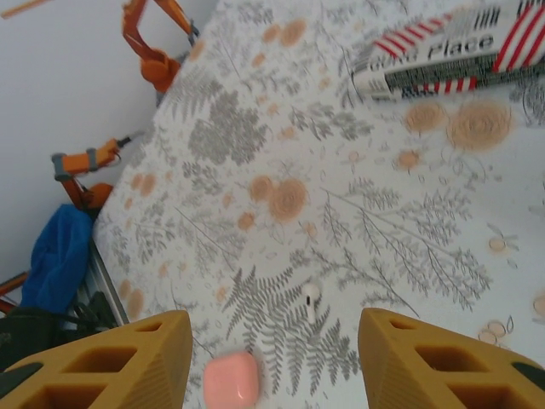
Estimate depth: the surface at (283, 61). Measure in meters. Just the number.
0.409
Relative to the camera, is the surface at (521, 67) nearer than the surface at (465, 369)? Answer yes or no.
no
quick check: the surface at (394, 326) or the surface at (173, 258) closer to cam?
surface at (394, 326)
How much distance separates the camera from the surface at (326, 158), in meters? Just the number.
0.322
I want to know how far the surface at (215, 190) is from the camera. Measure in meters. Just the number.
0.414
